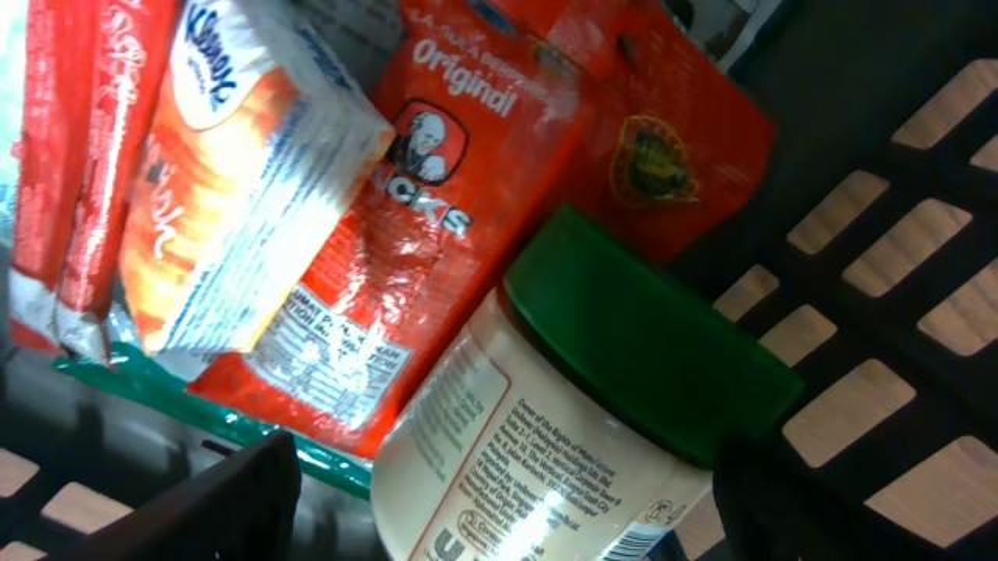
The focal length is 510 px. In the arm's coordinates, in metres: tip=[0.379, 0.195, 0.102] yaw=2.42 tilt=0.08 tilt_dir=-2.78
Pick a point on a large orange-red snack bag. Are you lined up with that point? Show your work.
Large orange-red snack bag: at (417, 251)
Going straight down, the gripper lands at: (497, 459)
Error right in the image ≈ -0.019 m
Error up in the image ≈ 0.029 m
Image right, in the arm's axes = (cos(yaw), sin(yaw)) = (cos(2.42), sin(2.42)) = (-0.751, 0.661)
Image up, in the arm's axes = (-sin(yaw), cos(yaw)) = (-0.661, -0.751)
Move = error right · image right + error up · image up = -0.019 · (-0.751, 0.661) + 0.029 · (-0.661, -0.751) = (-0.005, -0.034) m
Target = tip + move = (0.379, 0.195) + (-0.005, -0.034) = (0.374, 0.161) m
Distance to move = √((-0.005)² + (-0.034)²) = 0.034 m
Lined up (within 0.02 m)? 0.034 ≥ 0.02, so no
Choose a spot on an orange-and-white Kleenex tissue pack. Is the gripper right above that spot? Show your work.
Orange-and-white Kleenex tissue pack: at (272, 137)
Going straight down, the gripper lands at: (497, 459)
Error right in the image ≈ -0.042 m
Error up in the image ≈ 0.057 m
Image right, in the arm's axes = (cos(yaw), sin(yaw)) = (cos(2.42), sin(2.42)) = (-0.751, 0.661)
Image up, in the arm's axes = (-sin(yaw), cos(yaw)) = (-0.661, -0.751)
Move = error right · image right + error up · image up = -0.042 · (-0.751, 0.661) + 0.057 · (-0.661, -0.751) = (-0.006, -0.071) m
Target = tip + move = (0.379, 0.195) + (-0.006, -0.071) = (0.373, 0.124) m
Distance to move = √((-0.006)² + (-0.071)²) = 0.071 m
Lined up (within 0.02 m)? 0.071 ≥ 0.02, so no
